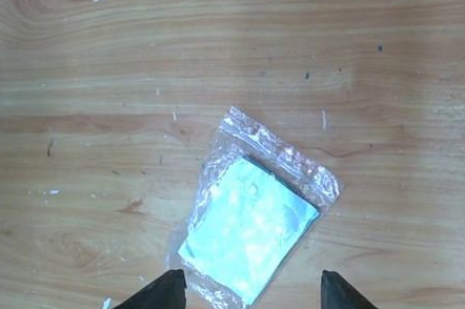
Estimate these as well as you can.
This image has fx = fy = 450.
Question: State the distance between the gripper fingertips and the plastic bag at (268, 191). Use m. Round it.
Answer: 0.16 m.

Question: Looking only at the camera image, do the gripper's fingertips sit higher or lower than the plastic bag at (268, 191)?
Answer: Lower.

